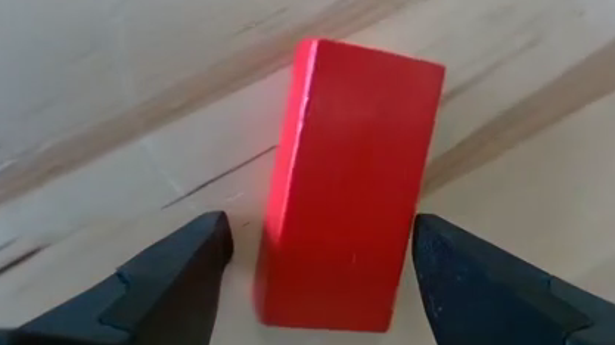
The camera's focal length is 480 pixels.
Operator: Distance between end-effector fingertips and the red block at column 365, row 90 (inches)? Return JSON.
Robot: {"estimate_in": 1.4}
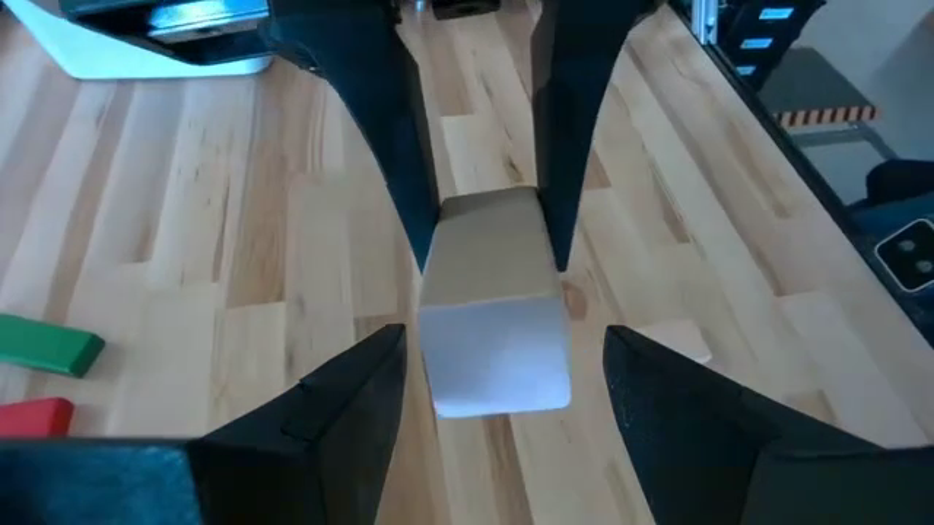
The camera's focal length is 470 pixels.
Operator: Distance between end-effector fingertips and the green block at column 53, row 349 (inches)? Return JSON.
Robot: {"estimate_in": 12.0}
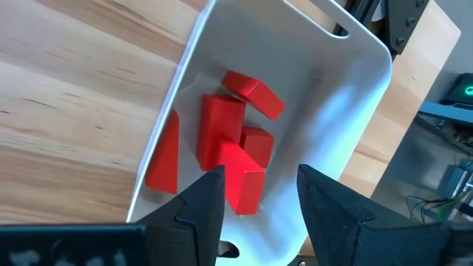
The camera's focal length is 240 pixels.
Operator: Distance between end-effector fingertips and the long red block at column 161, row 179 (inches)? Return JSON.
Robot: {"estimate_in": 4.3}
